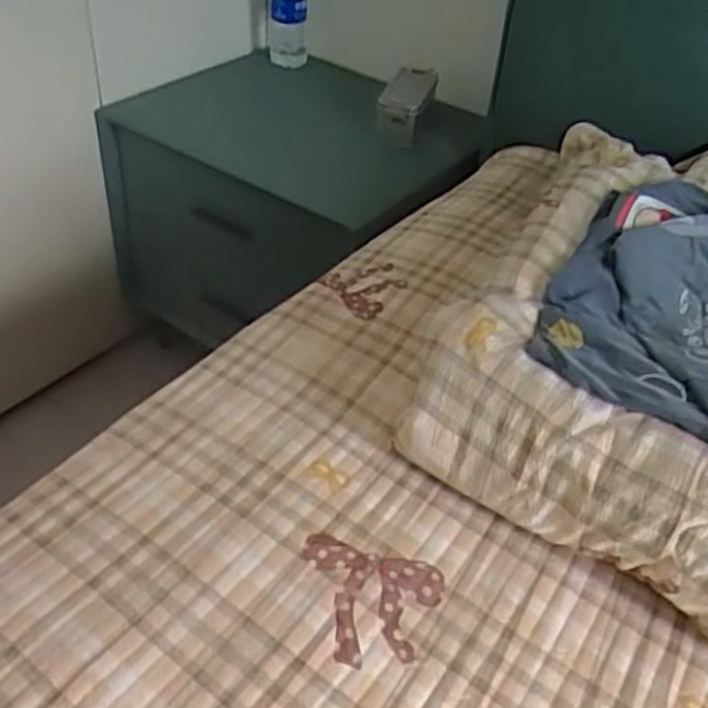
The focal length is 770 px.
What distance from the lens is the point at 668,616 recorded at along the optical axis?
531 millimetres

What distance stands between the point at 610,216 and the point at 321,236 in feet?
1.537

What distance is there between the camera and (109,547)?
1.756ft

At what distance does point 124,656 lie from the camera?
477mm

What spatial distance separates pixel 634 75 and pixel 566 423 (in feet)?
3.283

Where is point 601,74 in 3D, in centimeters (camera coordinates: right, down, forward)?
(43.0, -48.5, 131.8)

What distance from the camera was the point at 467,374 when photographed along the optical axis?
0.558m

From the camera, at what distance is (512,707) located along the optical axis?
0.473 metres

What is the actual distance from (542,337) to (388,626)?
0.238 meters

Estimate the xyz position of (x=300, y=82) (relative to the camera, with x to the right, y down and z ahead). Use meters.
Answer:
(-0.089, -0.452, 1.272)

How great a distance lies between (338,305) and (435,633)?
34.9 centimetres

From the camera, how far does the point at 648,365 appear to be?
56.4 cm

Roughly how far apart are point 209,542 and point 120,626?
0.077 metres

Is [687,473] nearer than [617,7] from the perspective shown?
Yes

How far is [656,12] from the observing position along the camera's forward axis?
3.935 feet

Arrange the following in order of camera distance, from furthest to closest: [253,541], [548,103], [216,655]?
1. [548,103]
2. [253,541]
3. [216,655]

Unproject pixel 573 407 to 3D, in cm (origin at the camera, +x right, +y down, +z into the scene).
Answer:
(15.1, 3.7, 53.2)

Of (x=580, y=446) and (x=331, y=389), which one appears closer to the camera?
(x=580, y=446)

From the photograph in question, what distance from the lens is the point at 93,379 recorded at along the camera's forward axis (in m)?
1.362

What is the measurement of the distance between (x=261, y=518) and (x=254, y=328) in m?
0.235

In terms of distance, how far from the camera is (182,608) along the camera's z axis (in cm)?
50.2

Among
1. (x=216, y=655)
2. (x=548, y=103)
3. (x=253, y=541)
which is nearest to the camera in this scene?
(x=216, y=655)

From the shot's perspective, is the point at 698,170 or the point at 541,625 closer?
the point at 541,625
